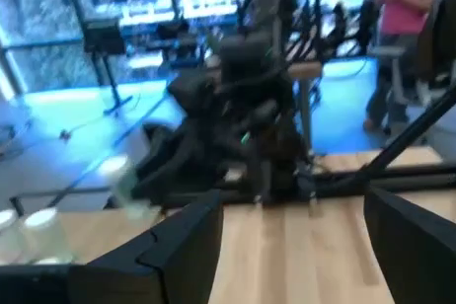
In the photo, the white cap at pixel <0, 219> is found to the left of the gripper.
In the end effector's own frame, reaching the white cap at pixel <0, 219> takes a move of 28.0 cm left, 12.4 cm down and 18.0 cm forward.
